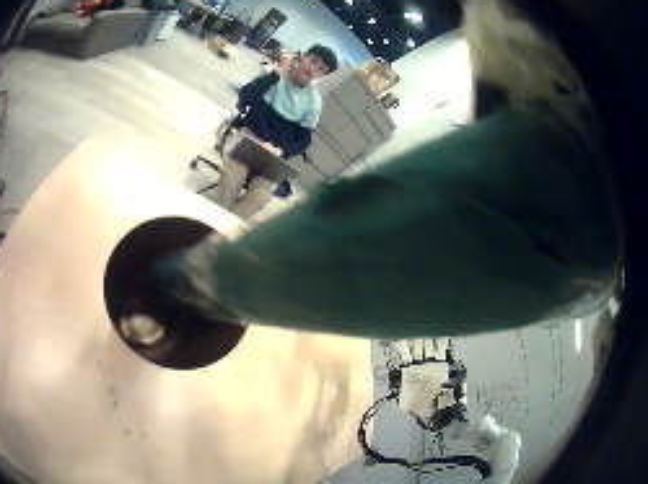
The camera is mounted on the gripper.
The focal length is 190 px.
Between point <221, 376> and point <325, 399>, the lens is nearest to point <221, 376>.
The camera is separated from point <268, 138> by 109.0 cm.
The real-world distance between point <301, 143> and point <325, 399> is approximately 133.3 cm.
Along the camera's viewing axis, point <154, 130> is 96.4 cm out.
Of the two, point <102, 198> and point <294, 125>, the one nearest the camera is point <102, 198>.
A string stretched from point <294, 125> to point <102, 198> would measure 111.7 cm.
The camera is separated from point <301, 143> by 119.0 cm.
